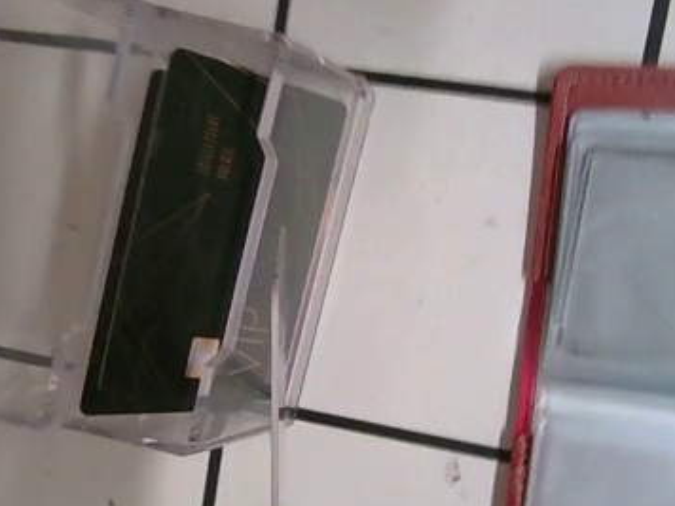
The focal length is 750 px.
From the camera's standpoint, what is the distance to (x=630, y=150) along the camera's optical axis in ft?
0.68

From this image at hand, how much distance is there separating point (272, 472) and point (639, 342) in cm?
10.8

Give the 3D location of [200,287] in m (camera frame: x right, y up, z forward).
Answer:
(-0.036, -0.009, 0.191)

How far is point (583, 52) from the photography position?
210 mm

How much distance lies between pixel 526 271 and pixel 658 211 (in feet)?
0.12

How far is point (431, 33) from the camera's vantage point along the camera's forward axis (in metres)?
0.21

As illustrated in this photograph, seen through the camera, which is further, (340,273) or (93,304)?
(340,273)

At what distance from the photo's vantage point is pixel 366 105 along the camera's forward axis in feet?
0.71

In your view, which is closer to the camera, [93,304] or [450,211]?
[93,304]

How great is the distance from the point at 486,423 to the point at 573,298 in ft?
0.14

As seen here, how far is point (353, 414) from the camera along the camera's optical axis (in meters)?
0.22

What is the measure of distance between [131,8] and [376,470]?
0.468 ft

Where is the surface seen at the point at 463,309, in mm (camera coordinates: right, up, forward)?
(35, -16, 216)

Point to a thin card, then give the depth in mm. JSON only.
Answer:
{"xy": [277, 417], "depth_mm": 216}

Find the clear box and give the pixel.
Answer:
(16, 209)

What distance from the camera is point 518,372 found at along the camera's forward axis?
0.22m

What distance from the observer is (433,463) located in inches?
8.60

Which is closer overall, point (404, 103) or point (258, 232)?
point (258, 232)

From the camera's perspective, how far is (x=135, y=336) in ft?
0.59

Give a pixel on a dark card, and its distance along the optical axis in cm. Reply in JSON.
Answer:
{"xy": [169, 247], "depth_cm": 18.3}
